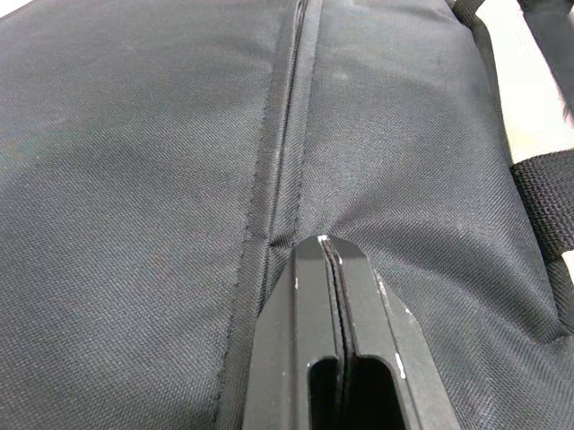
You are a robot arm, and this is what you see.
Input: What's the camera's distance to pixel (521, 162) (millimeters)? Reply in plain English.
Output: Looking through the camera, pixel (521, 162) is about 120 millimeters away.
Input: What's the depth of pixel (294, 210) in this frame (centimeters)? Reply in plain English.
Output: In camera coordinates, pixel (294, 210) has a depth of 10.5 centimeters.
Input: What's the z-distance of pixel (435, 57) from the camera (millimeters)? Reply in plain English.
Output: Pixel (435, 57) lies at roughly 151 millimeters from the camera.
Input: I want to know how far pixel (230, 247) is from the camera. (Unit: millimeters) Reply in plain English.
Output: In this image, the depth of pixel (230, 247) is roughly 98 millimeters.
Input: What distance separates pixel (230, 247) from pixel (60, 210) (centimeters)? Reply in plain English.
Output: Measured point to point, pixel (230, 247) and pixel (60, 210) are 5.1 centimeters apart.
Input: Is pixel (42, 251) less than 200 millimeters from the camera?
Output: yes
